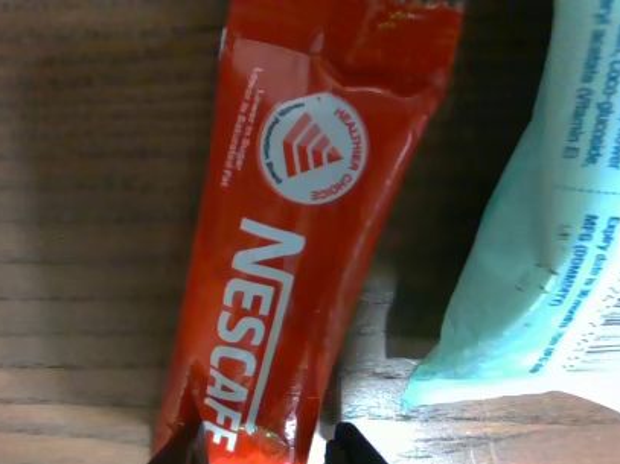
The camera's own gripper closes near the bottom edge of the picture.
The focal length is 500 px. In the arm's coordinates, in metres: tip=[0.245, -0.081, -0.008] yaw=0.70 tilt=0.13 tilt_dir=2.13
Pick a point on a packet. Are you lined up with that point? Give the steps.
Packet: at (596, 309)
Going straight down, the gripper lands at: (258, 449)
Gap right in the picture ≈ 0.044 m
Gap up in the picture ≈ 0.037 m
Picture right, in the arm's axes = (cos(yaw), sin(yaw)) = (cos(0.70), sin(0.70)) = (0.765, 0.644)
Picture up, in the arm's axes = (-sin(yaw), cos(yaw)) = (-0.644, 0.765)
Move = gap right × picture right + gap up × picture up = 0.044 × (0.765, 0.644) + 0.037 × (-0.644, 0.765) = (0.010, 0.057) m
Goal = tip + move = (0.245, -0.081) + (0.010, 0.057) = (0.255, -0.024) m
Length of the move = √(0.010² + 0.057²) = 0.058 m
Lined up (within 0.02 m)? 0.058 ≥ 0.02, so no
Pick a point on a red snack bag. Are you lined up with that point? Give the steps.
Red snack bag: at (335, 63)
Going straight down, the gripper lands at: (258, 449)
Gap right in the picture ≈ 0.010 m
Gap up in the picture ≈ 0.068 m
Picture right, in the arm's axes = (cos(yaw), sin(yaw)) = (cos(0.70), sin(0.70)) = (0.765, 0.644)
Picture up, in the arm's axes = (-sin(yaw), cos(yaw)) = (-0.644, 0.765)
Move = gap right × picture right + gap up × picture up = 0.010 × (0.765, 0.644) + 0.068 × (-0.644, 0.765) = (-0.036, 0.058) m
Goal = tip + move = (0.245, -0.081) + (-0.036, 0.058) = (0.209, -0.023) m
Length of the move = √((-0.036)² + 0.058²) = 0.068 m
Lined up (within 0.02 m)? 0.068 ≥ 0.02, so no
